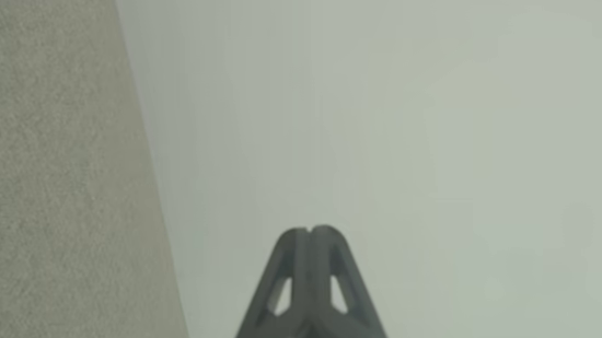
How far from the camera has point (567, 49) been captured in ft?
1.89

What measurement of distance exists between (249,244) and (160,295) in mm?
353

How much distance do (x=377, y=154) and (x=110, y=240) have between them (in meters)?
0.41

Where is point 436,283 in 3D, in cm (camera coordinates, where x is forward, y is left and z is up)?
(76.5, -19.8, -16.9)

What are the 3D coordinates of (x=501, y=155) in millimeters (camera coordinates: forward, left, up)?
(649, -248, 17)

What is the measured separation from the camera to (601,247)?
27.93 inches

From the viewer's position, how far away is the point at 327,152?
2.176 ft

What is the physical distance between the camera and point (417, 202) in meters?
0.69

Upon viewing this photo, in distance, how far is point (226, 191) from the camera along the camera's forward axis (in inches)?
27.78

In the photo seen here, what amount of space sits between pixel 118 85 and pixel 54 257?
12.3 cm

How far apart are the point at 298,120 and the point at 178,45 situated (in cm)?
15.8

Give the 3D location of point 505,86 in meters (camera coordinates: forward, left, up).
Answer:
(0.603, -0.233, 0.094)

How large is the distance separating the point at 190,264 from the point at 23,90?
0.57 metres

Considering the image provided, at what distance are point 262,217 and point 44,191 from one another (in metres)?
0.48

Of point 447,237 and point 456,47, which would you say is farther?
point 447,237

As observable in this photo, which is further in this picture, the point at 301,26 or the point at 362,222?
the point at 362,222

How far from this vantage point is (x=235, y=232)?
741 millimetres

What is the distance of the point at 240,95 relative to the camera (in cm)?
63.2

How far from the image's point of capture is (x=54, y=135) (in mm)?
259

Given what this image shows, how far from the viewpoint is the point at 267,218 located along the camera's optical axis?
2.369 feet
